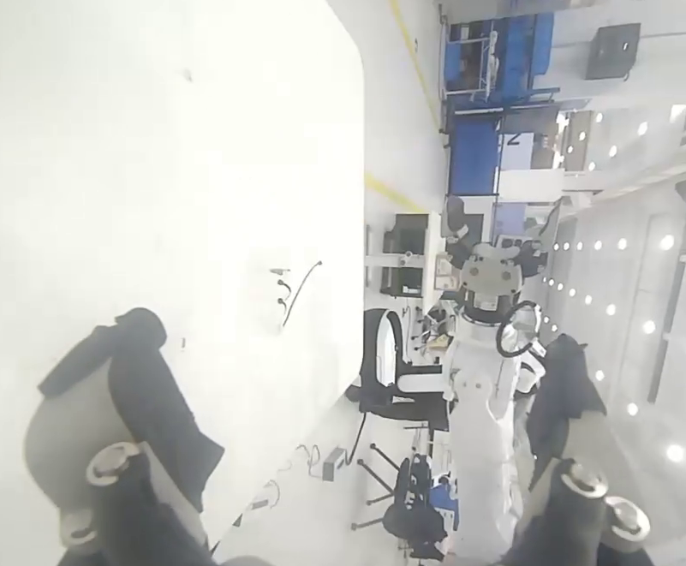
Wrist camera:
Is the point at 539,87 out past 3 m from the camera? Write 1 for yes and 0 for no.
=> 1
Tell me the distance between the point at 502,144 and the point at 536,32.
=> 1.20 m
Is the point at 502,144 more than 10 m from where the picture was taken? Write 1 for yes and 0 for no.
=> 0
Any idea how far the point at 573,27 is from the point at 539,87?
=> 0.64 m
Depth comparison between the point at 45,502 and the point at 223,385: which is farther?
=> the point at 223,385
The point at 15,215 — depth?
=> 0.22 m
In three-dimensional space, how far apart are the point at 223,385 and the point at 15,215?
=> 0.21 m
